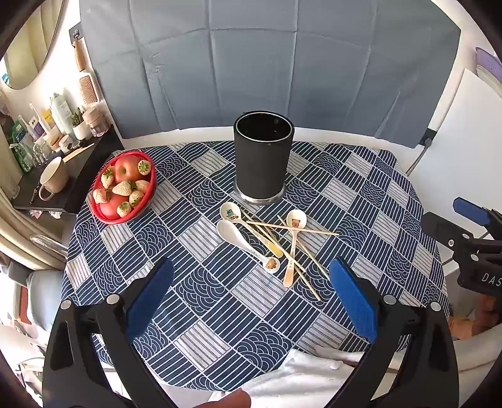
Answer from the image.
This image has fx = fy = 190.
depth of the red fruit bowl
Use a full sentence. Answer: The depth of the red fruit bowl is 32.6 cm.
How wide does the tall black holder measure? Use a full sentence. Answer: The real width of the tall black holder is roughly 9.5 cm.
Work out whether the cloth located at [227, 323] or the spoon located at [227, 230] is the more distant one. Use a full sentence. Answer: Looking at the cloth located at [227, 323] and the spoon located at [227, 230], the one further back is the spoon.
The red fruit bowl located at [94, 207] to the cloth located at [227, 323], how far? Reply in plain English. Answer: Straight-line distance, the red fruit bowl located at [94, 207] to the cloth located at [227, 323]: 36.4 cm.
distance from camera to the tall black holder? Use a full sentence. Answer: In camera coordinates, the tall black holder has a depth of 37.8 cm.
How much does the tall black holder measure along its longest side? Use a full sentence. Answer: The object referred to as the tall black holder is roughly 19.4 cm long.
What's the 3D distance the spoon located at [227, 230] to the tall black holder located at [264, 135]? Use a full sentence. Answer: The direct distance between the spoon located at [227, 230] and the tall black holder located at [264, 135] works out to 20.3 cm.
